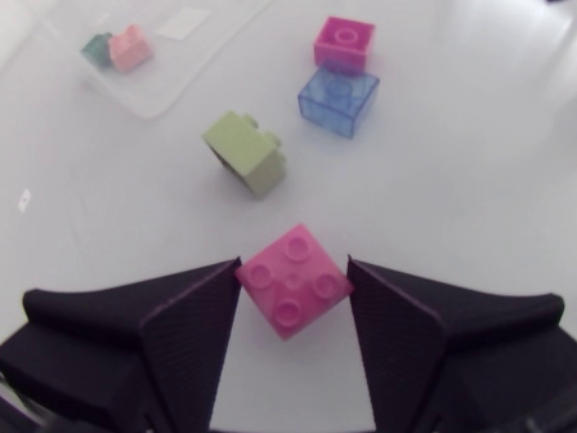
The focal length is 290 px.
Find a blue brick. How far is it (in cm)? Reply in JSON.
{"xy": [338, 94], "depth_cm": 13.8}
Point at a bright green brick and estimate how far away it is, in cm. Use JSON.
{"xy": [246, 148], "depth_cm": 12.1}
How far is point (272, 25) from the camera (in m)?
0.195
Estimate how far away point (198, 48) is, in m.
0.195
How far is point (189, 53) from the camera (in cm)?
19.4
